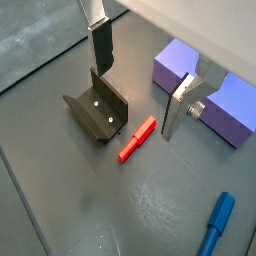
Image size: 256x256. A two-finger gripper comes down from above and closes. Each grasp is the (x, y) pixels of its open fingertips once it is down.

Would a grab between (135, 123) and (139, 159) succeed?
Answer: No

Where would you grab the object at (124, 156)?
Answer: [[130, 132], [144, 149]]

